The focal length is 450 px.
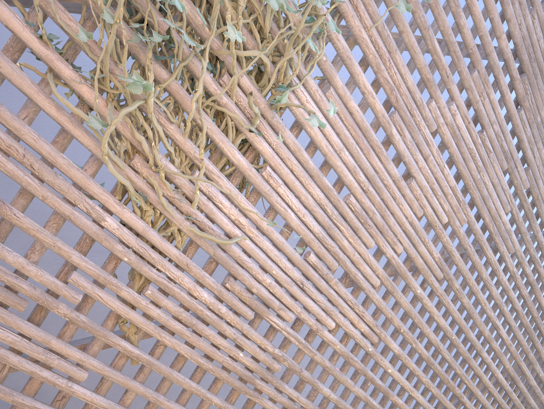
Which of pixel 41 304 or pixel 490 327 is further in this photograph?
pixel 490 327

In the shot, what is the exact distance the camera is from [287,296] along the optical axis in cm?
145

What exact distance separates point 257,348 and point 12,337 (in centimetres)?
68

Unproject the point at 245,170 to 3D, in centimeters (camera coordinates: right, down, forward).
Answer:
(-7, -8, 138)

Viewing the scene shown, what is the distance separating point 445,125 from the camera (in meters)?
1.86

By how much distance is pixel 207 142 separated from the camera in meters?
1.41

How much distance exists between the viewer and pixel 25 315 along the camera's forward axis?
2.30 metres

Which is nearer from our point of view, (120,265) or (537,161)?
(537,161)

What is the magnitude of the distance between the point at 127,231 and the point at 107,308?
1.51m

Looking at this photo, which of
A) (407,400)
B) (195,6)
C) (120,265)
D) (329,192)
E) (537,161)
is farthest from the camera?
(120,265)

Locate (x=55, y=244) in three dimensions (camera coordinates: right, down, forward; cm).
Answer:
(-49, 9, 107)

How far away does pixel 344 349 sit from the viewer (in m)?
1.59

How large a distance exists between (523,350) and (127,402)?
2.16m

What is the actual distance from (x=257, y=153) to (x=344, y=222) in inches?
14.1

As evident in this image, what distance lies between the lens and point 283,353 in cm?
143

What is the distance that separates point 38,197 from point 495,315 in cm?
198

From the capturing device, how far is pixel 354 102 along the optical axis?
63.2 inches

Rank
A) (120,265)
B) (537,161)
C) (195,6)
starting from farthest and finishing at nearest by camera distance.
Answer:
(120,265), (537,161), (195,6)

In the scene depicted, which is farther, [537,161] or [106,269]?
[537,161]

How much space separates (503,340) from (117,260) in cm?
196

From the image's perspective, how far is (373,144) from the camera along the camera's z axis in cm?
166

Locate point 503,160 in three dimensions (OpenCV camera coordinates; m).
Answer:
(0.96, -0.16, 2.09)

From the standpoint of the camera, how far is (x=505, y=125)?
6.83 ft
